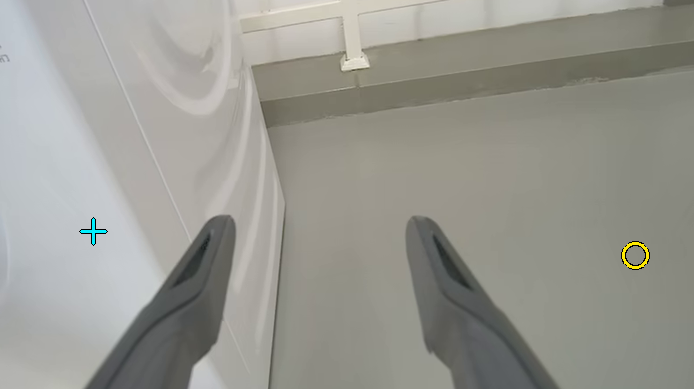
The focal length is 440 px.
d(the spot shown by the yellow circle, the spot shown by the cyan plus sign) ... 65.0 cm
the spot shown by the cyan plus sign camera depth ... 25.1 cm
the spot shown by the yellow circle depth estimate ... 61.4 cm
